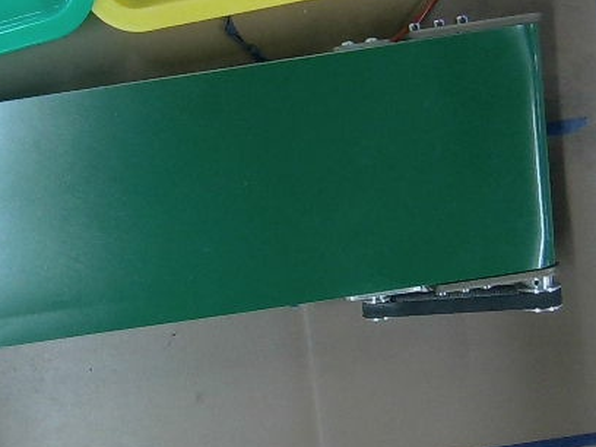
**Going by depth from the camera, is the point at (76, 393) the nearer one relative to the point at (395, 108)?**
No

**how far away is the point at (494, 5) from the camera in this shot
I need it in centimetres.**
47.6

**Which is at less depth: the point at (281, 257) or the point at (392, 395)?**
point at (281, 257)

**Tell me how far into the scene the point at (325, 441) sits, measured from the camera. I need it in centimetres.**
51.3

